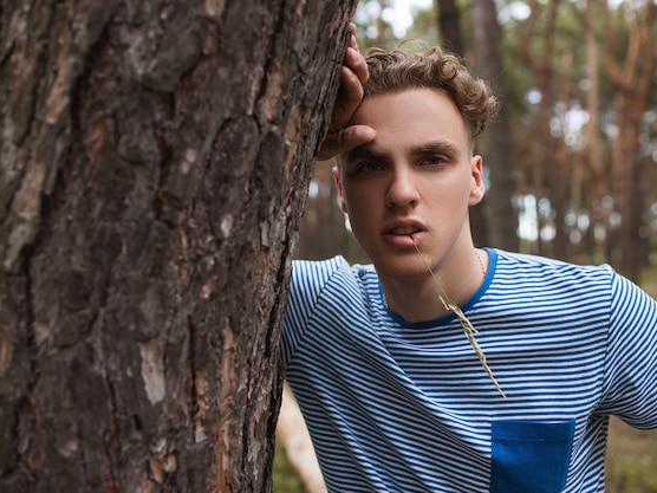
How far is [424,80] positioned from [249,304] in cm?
110

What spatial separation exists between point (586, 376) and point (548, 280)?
0.33 m

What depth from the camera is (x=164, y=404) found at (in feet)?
3.81

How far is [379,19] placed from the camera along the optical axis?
17.2 meters

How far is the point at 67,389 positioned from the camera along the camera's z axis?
1.08m

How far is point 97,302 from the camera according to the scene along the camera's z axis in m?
1.06

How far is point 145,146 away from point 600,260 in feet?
87.1

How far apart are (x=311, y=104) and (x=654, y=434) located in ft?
20.4

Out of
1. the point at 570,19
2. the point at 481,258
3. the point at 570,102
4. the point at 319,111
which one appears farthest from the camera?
the point at 570,102

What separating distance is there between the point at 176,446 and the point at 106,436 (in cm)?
15

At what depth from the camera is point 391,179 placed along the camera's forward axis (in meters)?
1.86

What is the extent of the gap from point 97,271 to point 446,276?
4.11 ft

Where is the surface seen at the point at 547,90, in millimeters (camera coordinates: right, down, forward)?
(5304, -3775, 14990)

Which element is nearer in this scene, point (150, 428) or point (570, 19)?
point (150, 428)

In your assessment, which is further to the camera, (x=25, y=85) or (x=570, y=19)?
(x=570, y=19)

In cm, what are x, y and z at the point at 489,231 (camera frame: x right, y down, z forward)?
(170, -16, 652)

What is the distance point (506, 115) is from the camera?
6450mm

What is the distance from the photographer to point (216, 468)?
51.1 inches

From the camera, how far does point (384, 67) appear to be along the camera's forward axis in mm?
2002

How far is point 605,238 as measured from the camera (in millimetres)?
20420

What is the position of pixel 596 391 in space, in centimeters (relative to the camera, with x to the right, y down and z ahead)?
(80, 44, 186)

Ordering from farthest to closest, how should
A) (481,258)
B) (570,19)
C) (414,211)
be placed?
(570,19), (481,258), (414,211)

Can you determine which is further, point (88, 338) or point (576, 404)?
point (576, 404)
